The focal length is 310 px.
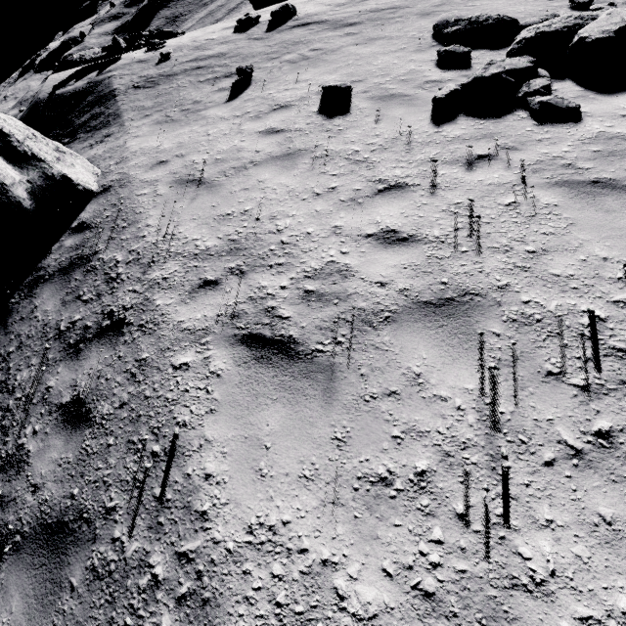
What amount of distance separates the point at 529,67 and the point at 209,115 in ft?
22.1

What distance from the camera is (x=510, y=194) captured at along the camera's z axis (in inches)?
154

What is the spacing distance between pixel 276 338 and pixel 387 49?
860 cm

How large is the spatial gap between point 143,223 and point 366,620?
219 inches

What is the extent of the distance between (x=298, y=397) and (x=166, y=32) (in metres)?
20.8

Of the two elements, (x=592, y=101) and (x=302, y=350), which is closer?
(x=302, y=350)

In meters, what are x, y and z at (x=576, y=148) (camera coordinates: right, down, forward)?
(3.56, -2.22, 4.22)

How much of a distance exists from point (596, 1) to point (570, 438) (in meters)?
11.1

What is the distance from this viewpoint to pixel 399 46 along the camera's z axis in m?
7.85

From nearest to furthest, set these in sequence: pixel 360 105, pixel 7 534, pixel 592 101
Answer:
pixel 7 534, pixel 592 101, pixel 360 105

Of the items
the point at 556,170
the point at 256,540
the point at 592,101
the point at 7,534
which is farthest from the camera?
the point at 592,101

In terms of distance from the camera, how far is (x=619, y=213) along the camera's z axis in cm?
342

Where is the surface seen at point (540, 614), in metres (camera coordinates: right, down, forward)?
(1.33, 1.77, 1.84)

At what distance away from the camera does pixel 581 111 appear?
4.75m

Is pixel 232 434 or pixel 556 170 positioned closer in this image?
pixel 232 434

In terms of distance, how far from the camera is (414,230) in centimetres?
384

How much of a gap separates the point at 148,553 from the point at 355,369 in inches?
86.6

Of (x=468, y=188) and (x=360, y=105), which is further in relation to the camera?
(x=360, y=105)

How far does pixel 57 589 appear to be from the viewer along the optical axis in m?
2.59

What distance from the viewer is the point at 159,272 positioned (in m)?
4.25

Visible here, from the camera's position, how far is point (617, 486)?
2123 mm

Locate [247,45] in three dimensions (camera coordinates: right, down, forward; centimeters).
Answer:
(-227, -932, 1091)

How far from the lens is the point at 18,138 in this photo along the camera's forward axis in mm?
5793
